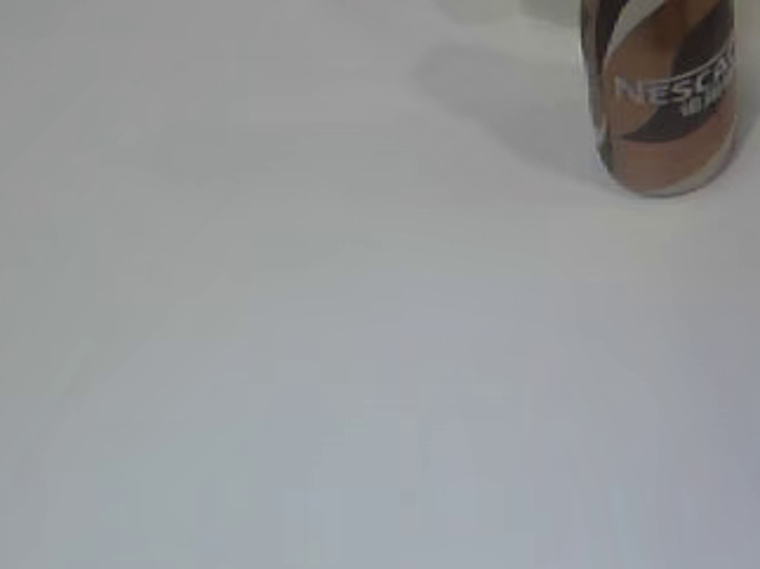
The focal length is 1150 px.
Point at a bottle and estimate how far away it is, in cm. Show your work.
Position in the image: (657, 3)
Opposite edges: (582, 42), (732, 38)
Span in the image = √((732 − 582)² + (42 − 38)²) = 150 px
Physical span ≈ 5.4 cm
Distance from the camera = focal length × physical span / span in the image = 1150 × 5.4 / 150 = 41.4 cm
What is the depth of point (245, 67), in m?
0.544
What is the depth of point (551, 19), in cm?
53.0
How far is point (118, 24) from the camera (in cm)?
57.2
